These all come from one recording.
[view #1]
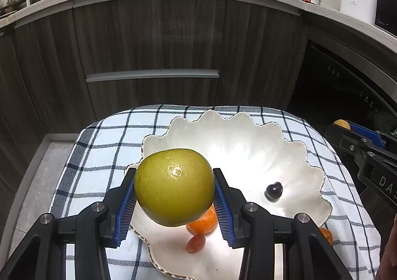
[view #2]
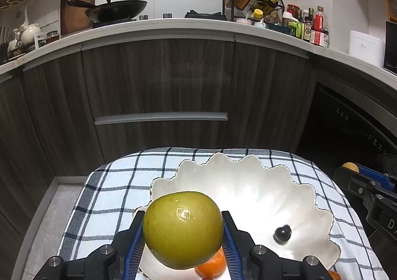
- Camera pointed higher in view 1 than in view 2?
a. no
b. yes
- a.
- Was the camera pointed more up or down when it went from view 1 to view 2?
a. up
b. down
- a.
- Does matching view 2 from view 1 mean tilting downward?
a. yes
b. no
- b.
